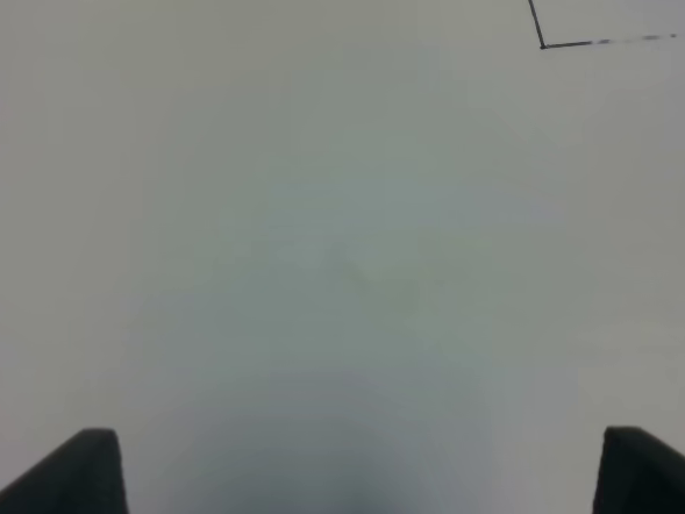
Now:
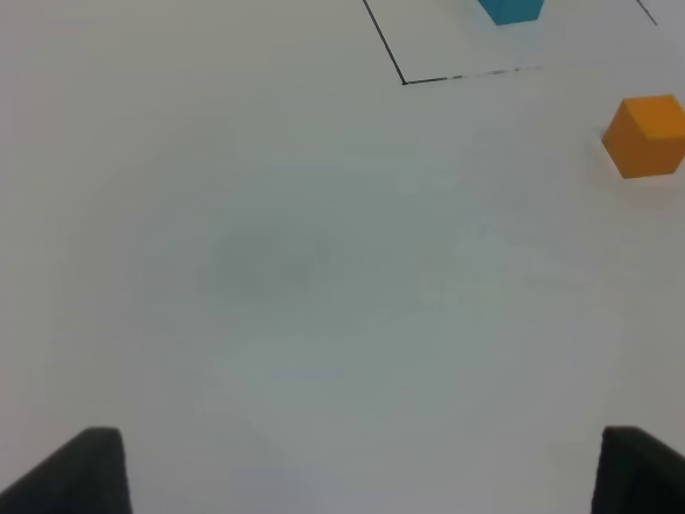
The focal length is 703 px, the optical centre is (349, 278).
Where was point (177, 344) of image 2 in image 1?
[273, 343]
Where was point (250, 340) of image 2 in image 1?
[339, 344]
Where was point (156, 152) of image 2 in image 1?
[260, 124]
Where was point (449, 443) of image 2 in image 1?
[513, 470]
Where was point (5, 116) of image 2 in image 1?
[117, 72]
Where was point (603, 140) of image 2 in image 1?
out of view
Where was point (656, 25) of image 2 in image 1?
out of view
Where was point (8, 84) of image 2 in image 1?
[119, 31]
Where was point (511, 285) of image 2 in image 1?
[598, 307]
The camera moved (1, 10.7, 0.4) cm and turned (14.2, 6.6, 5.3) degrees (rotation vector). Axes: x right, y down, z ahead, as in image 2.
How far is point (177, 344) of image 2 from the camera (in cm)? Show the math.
Match in image 1: (273, 343)
Lens distortion: small
Without the rotation = (273, 343) rotated by (-14.2, -6.6, -5.3) degrees = (198, 541)
Shift in y = 541 − 344 = 197 px
Pixels from centre = 541 − 278 = 263 px
Depth = (focal length × move down − pixels from centre × move ahead) / shift = (703 × 10.7 − 263 × 0.4) / 197 = (7522.1 − 105.2) / 197 = 7416.9 / 197 = 37.6 cm
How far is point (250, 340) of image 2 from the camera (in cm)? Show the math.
Match in image 1: (339, 344)
Lens distortion: small
Without the rotation = (339, 344) rotated by (-14.2, -6.6, -5.3) degrees = (269, 534)
Shift in y = 534 − 340 = 194 px
Pixels from centre = 534 − 278 = 256 px
Depth = (focal length × move down − pixels from centre × move ahead) / shift = (703 × 10.7 − 256 × 0.4) / 194 = (7522.1 − 102.4) / 194 = 7419.7 / 194 = 38.2 cm
